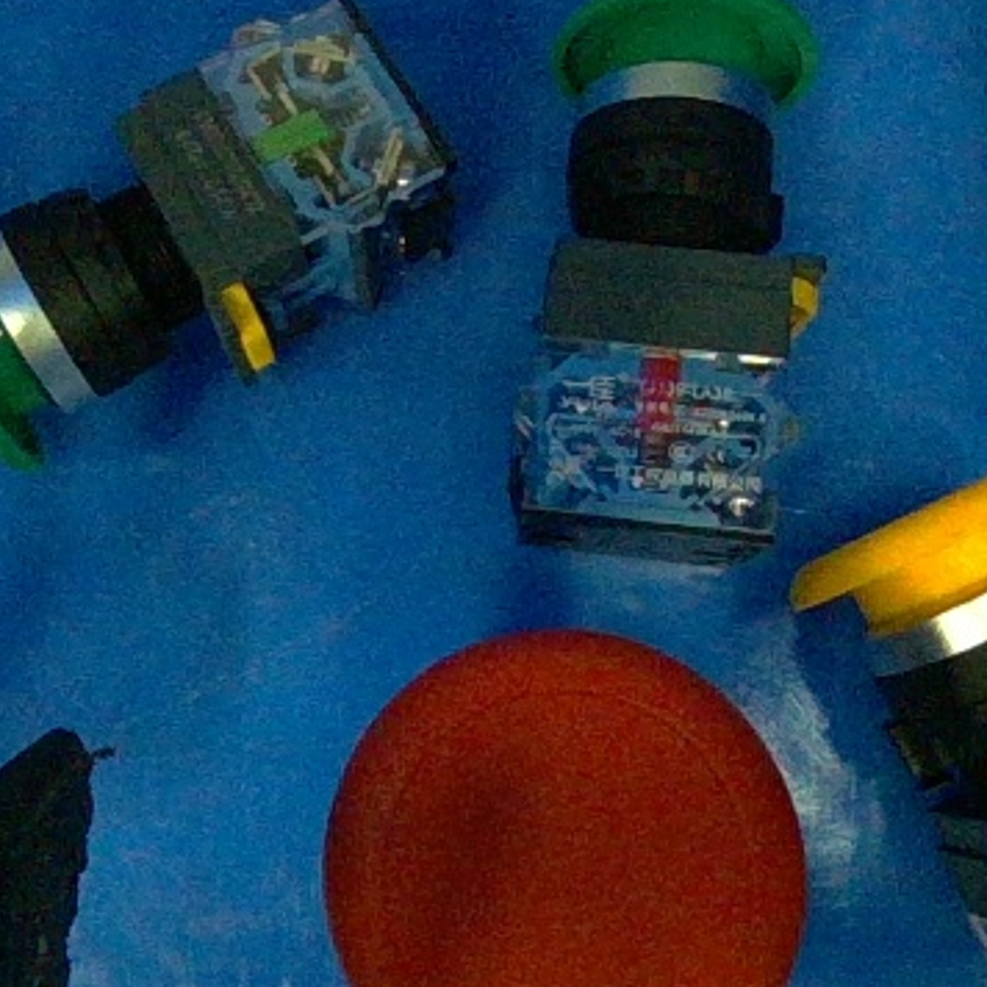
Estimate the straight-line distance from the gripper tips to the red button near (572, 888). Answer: Looks like 1.6 cm.
